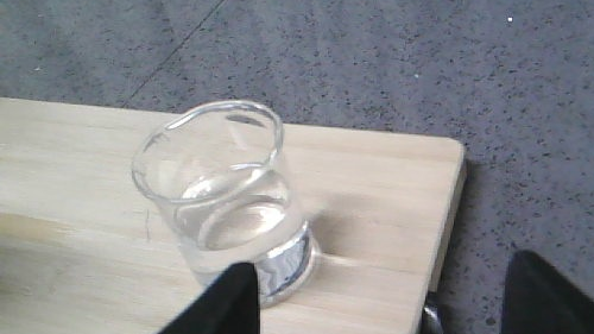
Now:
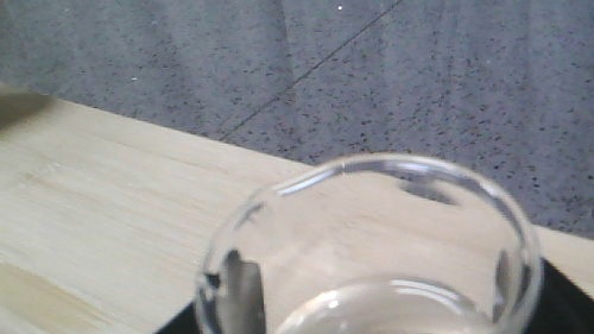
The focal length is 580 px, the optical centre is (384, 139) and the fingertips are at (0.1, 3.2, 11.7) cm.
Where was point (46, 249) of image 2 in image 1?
[17, 198]
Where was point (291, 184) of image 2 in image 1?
[173, 123]
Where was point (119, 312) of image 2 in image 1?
[81, 223]
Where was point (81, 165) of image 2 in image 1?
[22, 142]
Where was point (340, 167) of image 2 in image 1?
[198, 110]
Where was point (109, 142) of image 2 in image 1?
[37, 122]
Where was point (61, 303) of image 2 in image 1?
[40, 226]
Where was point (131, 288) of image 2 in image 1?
[84, 209]
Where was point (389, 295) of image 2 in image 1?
[231, 173]
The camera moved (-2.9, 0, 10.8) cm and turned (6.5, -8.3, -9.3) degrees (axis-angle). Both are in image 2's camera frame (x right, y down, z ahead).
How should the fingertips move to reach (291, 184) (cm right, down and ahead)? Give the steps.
In image 1: (173, 123)
Lens distortion: small, but the point shifts too little to triangulate reliably
Estimated depth ≈ 11.0 cm
Right of the camera = (x - centre x) · depth / focal length = (291 - 384) · 11.0 / 580 = -1.8 cm
Down from the camera = (y - centre y) · depth / focal length = (184 - 139) · 11.0 / 580 = 0.9 cm
Offset = (right, down, depth) - fingertips = (-1.8, 0.9, 11.0) - (0.1, 3.2, 11.7) = (-1.9, -2.3, -0.7) cm
Between the fingers? no
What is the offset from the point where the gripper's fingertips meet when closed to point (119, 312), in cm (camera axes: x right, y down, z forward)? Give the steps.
In image 1: (81, 223)
Lens distortion: small
With the camera's turn undone = (81, 223) rotated by (-6.5, 8.3, 9.3) degrees = (163, 242)
Shift in y = 242 - 312 = -70 px
Pixels from centre = 242 - 139 = 103 px
Depth = (focal length · move down - pixels from centre · move ahead) / shift = (580 · 0 - 103 · 10.8) / (-70) = (0 - 1112.4) / (-70) = -1112.4 / (-70) = 15.9 cm
Right of the camera = (x - centre x) · depth / focal length = (119 - 384) · 15.9 / 580 = -7.3 cm
Down from the camera = (y - centre y) · depth / focal length = (312 - 139) · 15.9 / 580 = 4.7 cm
Offset = (right, down, depth) - fingertips = (-7.3, 4.7, 15.9) - (0.1, 3.2, 11.7) = (-7.4, 1.5, 4.2) cm
Between the fingers? no
